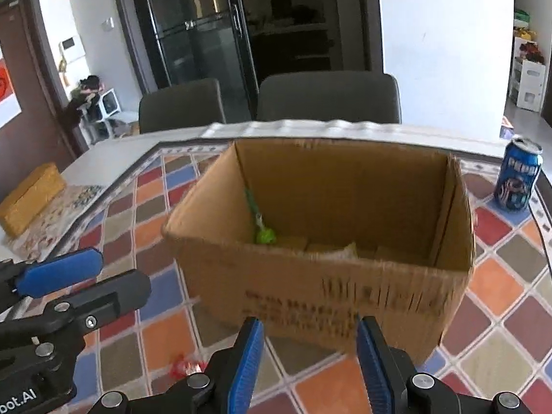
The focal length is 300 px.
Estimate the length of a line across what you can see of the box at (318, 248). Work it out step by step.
Physical size ≈ 19.9 cm
Edge pixels: (303, 342), (336, 139)
Apparent size = √((336 − 303)² + (342 − 139)²) = 206 px
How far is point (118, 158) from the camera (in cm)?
75.9
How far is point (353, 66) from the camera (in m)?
1.385
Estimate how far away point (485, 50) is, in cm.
93.6
